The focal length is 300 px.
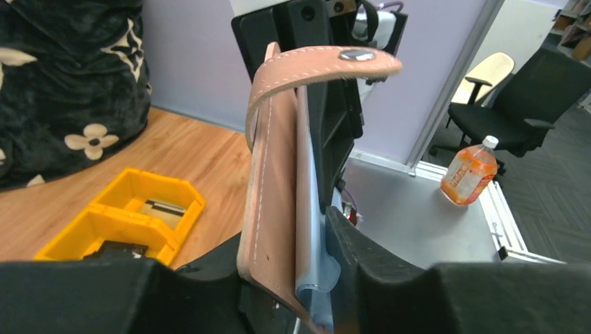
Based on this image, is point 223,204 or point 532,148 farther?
point 532,148

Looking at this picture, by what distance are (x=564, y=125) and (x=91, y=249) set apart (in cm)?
474.7

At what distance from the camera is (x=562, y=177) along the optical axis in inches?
104.74

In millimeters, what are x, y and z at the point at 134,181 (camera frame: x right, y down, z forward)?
(-360, 26, 648)

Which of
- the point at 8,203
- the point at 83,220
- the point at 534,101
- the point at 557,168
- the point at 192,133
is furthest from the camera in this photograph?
the point at 557,168

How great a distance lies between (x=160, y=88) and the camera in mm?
1005

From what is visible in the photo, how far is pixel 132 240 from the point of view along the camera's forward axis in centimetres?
57.4

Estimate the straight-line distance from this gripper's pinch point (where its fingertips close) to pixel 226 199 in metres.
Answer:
0.603

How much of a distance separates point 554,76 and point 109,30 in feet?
8.457

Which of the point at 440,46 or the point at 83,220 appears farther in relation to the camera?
the point at 440,46

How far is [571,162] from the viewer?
2922 mm

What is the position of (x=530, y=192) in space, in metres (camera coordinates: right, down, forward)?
(1.858, 0.181, 2.412)

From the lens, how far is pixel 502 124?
2.196 meters

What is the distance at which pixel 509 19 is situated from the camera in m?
3.028

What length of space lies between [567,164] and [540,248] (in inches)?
58.90

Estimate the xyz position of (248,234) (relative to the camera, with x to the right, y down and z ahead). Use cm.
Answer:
(-1.5, 1.8, 8.5)

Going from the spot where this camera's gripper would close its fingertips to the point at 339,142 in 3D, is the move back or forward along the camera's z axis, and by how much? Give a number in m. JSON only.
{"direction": "forward", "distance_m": 0.062}

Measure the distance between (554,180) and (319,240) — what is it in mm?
3342

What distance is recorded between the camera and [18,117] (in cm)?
60.5

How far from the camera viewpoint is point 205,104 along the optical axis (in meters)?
1.002

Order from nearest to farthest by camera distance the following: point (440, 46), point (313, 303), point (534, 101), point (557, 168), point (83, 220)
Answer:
1. point (313, 303)
2. point (83, 220)
3. point (440, 46)
4. point (534, 101)
5. point (557, 168)

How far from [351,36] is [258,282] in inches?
7.15

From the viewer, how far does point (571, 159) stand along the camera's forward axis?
2.956 meters

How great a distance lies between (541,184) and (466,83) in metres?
1.095

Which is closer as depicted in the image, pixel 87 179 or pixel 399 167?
pixel 87 179

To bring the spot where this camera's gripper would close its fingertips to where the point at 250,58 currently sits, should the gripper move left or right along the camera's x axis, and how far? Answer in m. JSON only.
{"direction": "left", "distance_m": 0.031}

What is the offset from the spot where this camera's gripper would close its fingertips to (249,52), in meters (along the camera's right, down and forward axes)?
(-0.031, -0.091, 0.035)
